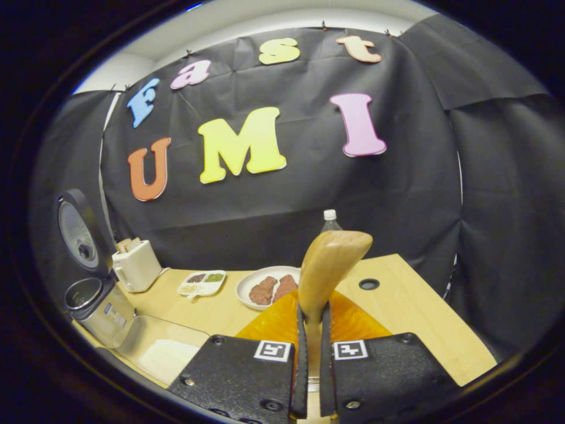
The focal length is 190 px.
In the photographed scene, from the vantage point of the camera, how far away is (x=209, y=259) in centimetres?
73.5

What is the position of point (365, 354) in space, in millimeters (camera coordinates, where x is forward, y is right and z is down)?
(49, 30, 64)

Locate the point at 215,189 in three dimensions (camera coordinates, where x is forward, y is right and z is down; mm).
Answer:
(693, -261, -96)

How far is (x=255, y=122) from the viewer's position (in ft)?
2.108

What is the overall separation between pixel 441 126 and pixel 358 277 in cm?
74.3

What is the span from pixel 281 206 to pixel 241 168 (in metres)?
0.220

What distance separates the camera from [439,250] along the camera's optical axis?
598mm

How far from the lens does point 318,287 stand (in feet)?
0.297

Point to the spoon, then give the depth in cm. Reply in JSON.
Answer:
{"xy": [331, 265], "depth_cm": 8.4}

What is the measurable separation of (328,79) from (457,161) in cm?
65.0

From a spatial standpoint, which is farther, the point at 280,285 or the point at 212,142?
the point at 212,142

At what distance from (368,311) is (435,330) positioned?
155 millimetres

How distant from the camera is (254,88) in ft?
2.022

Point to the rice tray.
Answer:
(163, 353)

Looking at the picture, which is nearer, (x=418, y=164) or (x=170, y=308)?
(x=170, y=308)

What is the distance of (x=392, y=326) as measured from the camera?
0.793 feet

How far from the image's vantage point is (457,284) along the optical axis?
0.538 meters

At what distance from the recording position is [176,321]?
0.347 metres

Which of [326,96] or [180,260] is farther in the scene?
[180,260]
